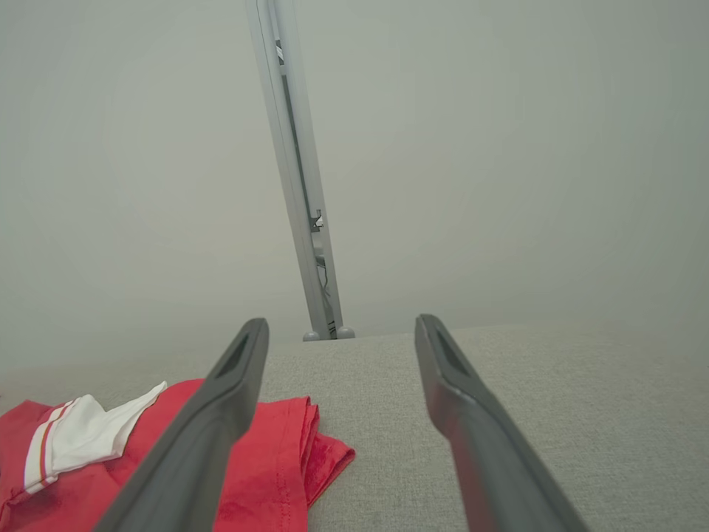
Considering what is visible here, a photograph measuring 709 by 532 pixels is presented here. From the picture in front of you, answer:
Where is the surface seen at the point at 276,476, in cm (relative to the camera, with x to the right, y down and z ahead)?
(-5.2, 14.1, 23.0)

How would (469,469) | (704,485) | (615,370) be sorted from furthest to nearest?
(615,370), (704,485), (469,469)

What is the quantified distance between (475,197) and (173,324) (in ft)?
2.146

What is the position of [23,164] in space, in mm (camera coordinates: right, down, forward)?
(-639, -198, 674)

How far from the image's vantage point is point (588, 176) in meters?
0.636

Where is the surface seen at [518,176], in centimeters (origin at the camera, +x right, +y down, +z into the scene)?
(27.9, -15.2, 64.9)

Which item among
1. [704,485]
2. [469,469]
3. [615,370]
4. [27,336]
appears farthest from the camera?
[27,336]

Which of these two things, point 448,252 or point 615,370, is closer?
point 615,370

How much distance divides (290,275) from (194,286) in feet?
0.663

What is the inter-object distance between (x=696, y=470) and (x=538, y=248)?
1.598ft

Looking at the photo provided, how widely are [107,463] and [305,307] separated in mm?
488

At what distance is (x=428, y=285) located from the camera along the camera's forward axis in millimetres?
711

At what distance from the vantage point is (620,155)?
2.043 feet

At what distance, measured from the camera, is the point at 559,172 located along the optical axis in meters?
0.640

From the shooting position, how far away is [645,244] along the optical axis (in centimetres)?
65.2

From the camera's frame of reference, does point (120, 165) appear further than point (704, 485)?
Yes

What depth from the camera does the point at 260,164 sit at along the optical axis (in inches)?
26.53

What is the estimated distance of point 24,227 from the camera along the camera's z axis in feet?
2.316

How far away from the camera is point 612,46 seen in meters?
0.589

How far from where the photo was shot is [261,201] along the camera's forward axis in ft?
2.260

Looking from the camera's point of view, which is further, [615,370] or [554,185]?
[554,185]

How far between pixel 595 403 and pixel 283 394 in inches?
11.05

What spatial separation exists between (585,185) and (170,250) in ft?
2.515
